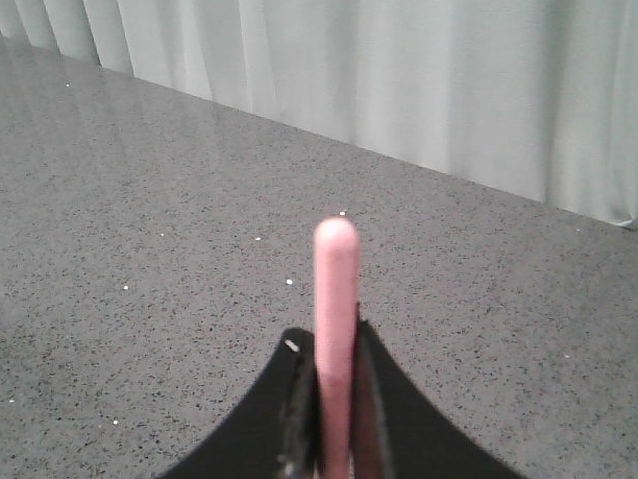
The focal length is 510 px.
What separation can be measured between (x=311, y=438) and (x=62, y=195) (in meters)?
0.595

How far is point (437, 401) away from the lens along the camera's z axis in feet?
1.189

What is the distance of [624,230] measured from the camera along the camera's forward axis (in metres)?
0.515

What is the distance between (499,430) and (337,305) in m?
0.300

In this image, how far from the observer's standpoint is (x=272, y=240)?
517 mm

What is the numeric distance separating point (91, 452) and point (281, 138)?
46.8 cm

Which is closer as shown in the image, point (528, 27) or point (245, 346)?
point (245, 346)

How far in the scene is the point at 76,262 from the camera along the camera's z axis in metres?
0.497

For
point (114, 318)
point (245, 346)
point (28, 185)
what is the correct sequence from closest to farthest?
point (245, 346)
point (114, 318)
point (28, 185)

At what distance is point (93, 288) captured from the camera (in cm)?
46.6

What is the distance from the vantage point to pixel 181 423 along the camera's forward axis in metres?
0.354

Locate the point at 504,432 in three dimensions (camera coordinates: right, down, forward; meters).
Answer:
(0.121, 0.126, 0.343)

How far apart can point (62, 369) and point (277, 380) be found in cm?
36.5

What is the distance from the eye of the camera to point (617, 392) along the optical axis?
1.195ft

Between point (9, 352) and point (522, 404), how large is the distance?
0.387 meters

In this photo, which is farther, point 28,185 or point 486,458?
point 28,185

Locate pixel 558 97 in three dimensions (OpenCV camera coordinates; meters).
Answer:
(0.236, -0.140, 0.507)

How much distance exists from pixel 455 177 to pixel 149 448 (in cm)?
43.3

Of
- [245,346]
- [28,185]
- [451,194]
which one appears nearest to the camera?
[245,346]

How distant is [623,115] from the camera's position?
45.9 centimetres

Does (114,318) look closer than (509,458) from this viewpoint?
No

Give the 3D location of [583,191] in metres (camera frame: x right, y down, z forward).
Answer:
(0.273, -0.050, 0.533)

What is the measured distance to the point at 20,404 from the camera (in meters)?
0.370
